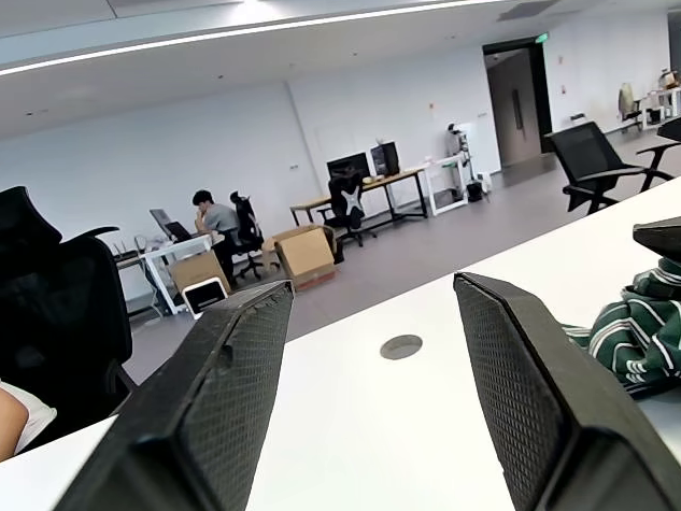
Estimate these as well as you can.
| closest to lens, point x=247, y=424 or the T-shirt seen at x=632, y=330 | Point x=247, y=424 |
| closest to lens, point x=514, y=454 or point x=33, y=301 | Point x=514, y=454 |
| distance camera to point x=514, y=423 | 6.2 centimeters |
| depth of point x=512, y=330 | 6.3 centimeters |
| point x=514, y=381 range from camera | 6.2 centimeters |
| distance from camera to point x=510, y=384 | 6.4 centimeters |
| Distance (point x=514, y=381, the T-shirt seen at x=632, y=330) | 25.2 centimeters |
